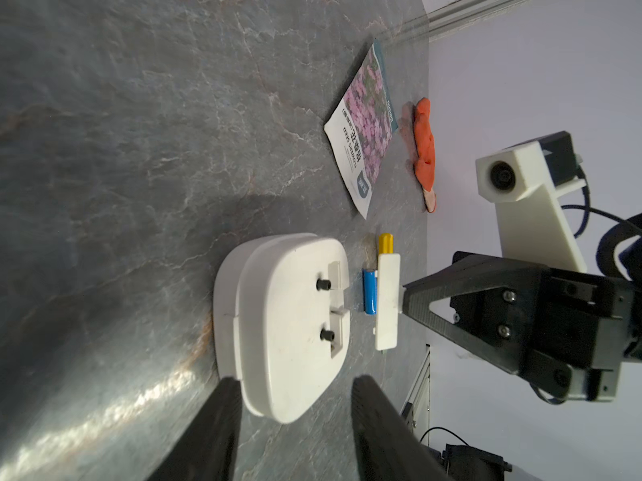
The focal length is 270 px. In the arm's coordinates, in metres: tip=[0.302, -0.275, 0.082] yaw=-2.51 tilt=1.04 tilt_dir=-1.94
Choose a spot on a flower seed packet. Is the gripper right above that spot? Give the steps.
Flower seed packet: pixel (360, 127)
Spot straight below the gripper: (186, 349)
Offset right in the image: about 0.183 m
Offset up in the image: about 0.156 m
Image right, in the arm's axes = (cos(yaw), sin(yaw)) = (cos(-2.51), sin(-2.51)) = (-0.807, -0.590)
Image up, in the arm's axes = (-sin(yaw), cos(yaw)) = (0.590, -0.807)
Move = offset right * image right + offset up * image up = 0.183 * (-0.807, -0.590) + 0.156 * (0.590, -0.807) = (-0.056, -0.234) m
Target = tip + move = (0.302, -0.275) + (-0.056, -0.234) = (0.246, -0.509) m
Distance to move = sqrt((-0.056)^2 + (-0.234)^2) = 0.241 m
Lined up (within 0.02 m)? 0.241 >= 0.02, so no
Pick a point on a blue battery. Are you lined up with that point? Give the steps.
Blue battery: pixel (368, 273)
Spot straight below the gripper: (186, 349)
Offset right in the image: about 0.220 m
Offset up in the image: about 0.015 m
Image right, in the arm's axes = (cos(yaw), sin(yaw)) = (cos(-2.51), sin(-2.51)) = (-0.807, -0.590)
Image up, in the arm's axes = (-sin(yaw), cos(yaw)) = (0.590, -0.807)
Move = offset right * image right + offset up * image up = 0.220 * (-0.807, -0.590) + 0.015 * (0.590, -0.807) = (-0.169, -0.142) m
Target = tip + move = (0.302, -0.275) + (-0.169, -0.142) = (0.133, -0.417) m
Distance to move = sqrt((-0.169)^2 + (-0.142)^2) = 0.221 m
Lined up (within 0.02 m)? 0.221 >= 0.02, so no
